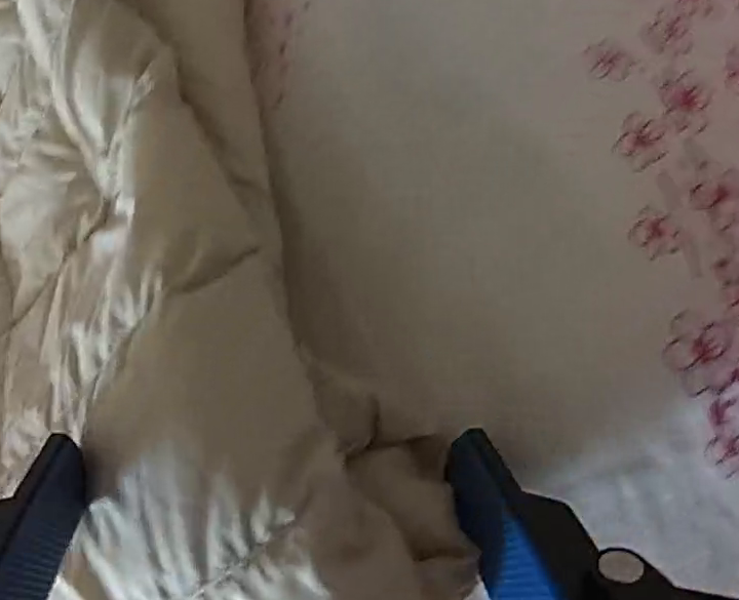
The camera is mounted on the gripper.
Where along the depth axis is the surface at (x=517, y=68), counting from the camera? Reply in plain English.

The surface at (x=517, y=68) sits about 12.6 centimeters away.

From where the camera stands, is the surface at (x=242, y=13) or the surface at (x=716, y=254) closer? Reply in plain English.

Looks like the surface at (x=716, y=254).

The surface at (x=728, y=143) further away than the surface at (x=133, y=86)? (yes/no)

No.

